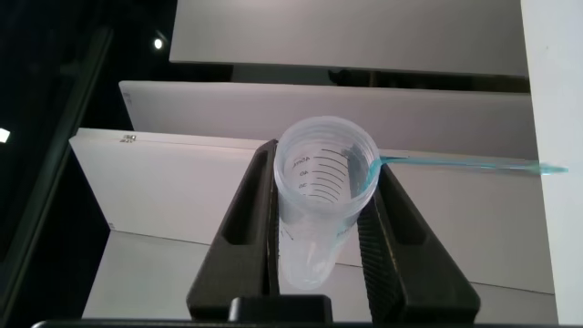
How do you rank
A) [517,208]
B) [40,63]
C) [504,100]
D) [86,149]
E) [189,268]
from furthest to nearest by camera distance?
[40,63] > [189,268] > [86,149] > [504,100] > [517,208]

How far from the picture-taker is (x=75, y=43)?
7.972 feet

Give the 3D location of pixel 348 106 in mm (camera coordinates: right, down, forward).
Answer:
(211, -191, 992)

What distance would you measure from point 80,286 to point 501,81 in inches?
129.94

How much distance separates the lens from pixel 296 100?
102.3 cm

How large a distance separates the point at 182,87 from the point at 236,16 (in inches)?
23.70

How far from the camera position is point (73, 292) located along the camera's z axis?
2.483m

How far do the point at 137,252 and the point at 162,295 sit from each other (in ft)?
0.703

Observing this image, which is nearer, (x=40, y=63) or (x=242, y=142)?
(x=242, y=142)

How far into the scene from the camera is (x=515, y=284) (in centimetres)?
86.7

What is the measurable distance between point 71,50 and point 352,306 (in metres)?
2.863

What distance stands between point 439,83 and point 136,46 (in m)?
2.314

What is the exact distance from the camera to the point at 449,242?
2.781 feet

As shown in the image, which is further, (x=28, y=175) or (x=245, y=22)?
(x=28, y=175)

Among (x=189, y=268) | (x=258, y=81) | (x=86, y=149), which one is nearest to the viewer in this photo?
(x=86, y=149)

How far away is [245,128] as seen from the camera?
1118 millimetres

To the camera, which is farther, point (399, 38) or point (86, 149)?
point (399, 38)

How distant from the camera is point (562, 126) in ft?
0.861

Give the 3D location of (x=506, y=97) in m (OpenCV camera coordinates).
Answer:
(0.671, -0.198, 0.887)

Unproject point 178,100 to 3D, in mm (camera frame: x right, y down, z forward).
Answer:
(-412, -238, 1125)

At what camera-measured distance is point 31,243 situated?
226.5 cm

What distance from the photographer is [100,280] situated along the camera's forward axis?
1.161 meters

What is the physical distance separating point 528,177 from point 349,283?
0.579 m
